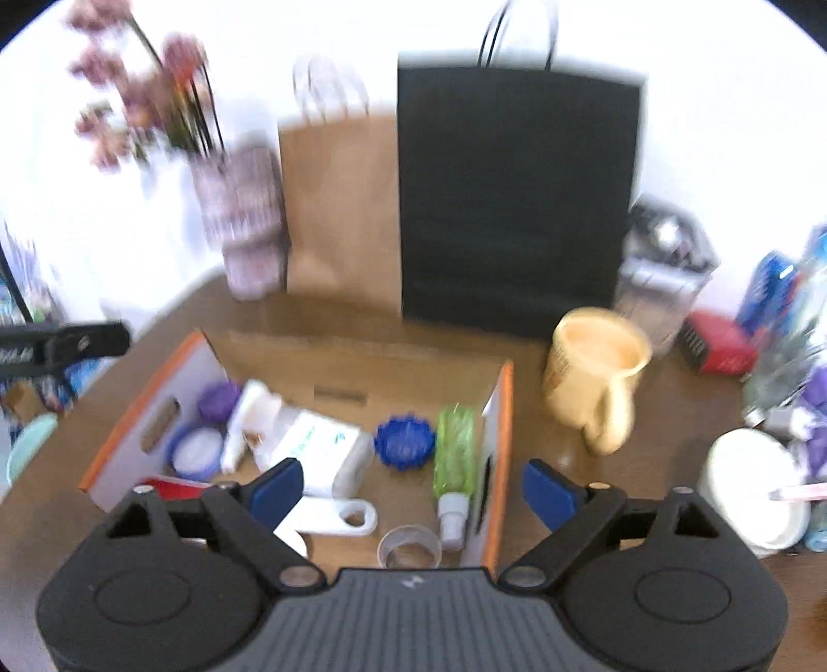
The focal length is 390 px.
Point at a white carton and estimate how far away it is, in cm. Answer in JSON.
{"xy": [320, 444], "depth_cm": 29.4}
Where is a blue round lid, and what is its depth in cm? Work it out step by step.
Pixel: (402, 439)
Opposite edges: (401, 415), (409, 470)
Apparent size = sqrt((409 - 401)^2 + (470 - 415)^2) = 56 px
Actual size ≈ 5.0 cm
Depth = focal length * actual size / apparent size = 390 * 5.0 / 56 = 34.8 cm
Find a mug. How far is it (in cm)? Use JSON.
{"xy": [594, 382], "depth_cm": 30.8}
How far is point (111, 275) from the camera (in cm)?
85.8
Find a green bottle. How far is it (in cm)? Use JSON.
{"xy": [454, 454], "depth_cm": 29.0}
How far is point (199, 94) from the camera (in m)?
0.338
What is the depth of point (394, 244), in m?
0.465
